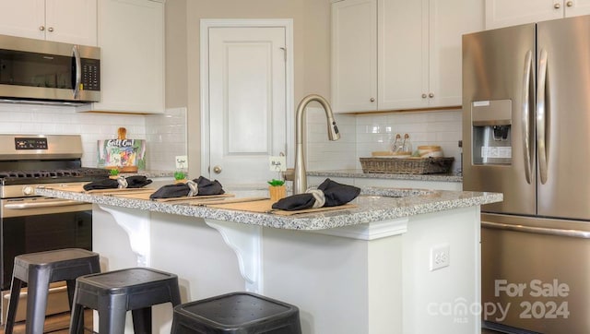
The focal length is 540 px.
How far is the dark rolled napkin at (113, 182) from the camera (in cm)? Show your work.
Opposite edges: (84, 184), (152, 181)
True size ≈ 30.6 cm
Size in the image = √((152 − 84)² + (184 − 181)²) = 68 px
Distance from the camera = focal length × true size / size in the image = 540 × 30.6 / 68 = 243.0 cm
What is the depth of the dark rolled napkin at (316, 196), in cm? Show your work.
Opposite edges: (273, 203), (360, 193)
True size ≈ 25.2 cm
Size in the image = √((360 − 273)² + (203 − 193)²) = 88 px
Distance from the camera = focal length × true size / size in the image = 540 × 25.2 / 88 = 154.6 cm
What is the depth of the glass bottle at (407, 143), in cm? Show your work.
Opposite edges: (407, 133), (407, 153)
True size ≈ 16.4 cm
Size in the image = 153 − 133 = 20 px
Distance from the camera = focal length × true size / size in the image = 540 × 16.4 / 20 = 442.8 cm
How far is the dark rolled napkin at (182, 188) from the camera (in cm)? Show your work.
Opposite edges: (149, 196), (224, 191)
True size ≈ 28.2 cm
Size in the image = √((224 − 149)² + (196 − 191)²) = 75 px
Distance from the camera = focal length × true size / size in the image = 540 × 28.2 / 75 = 203.0 cm
